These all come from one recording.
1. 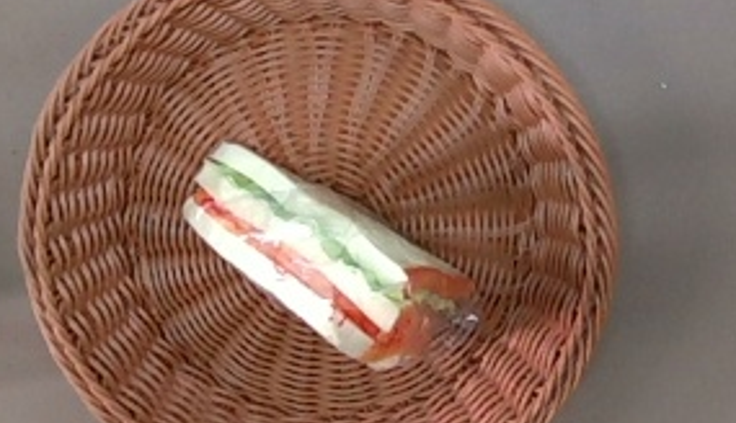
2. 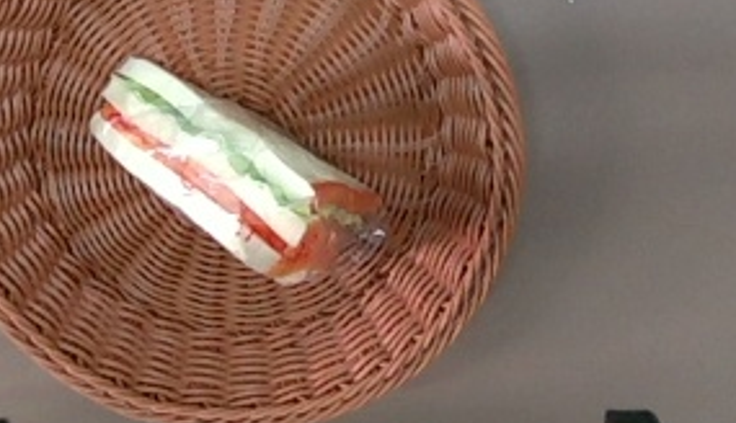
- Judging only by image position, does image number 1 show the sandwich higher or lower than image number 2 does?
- Lower.
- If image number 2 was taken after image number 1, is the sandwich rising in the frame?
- Yes.
